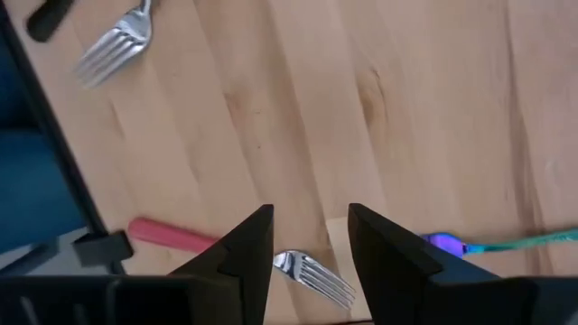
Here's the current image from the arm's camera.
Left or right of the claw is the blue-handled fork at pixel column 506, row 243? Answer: Right.
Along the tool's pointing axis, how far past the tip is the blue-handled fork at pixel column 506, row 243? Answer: 70 mm.
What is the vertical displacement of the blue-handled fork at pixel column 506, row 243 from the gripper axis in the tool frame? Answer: 64 mm down.
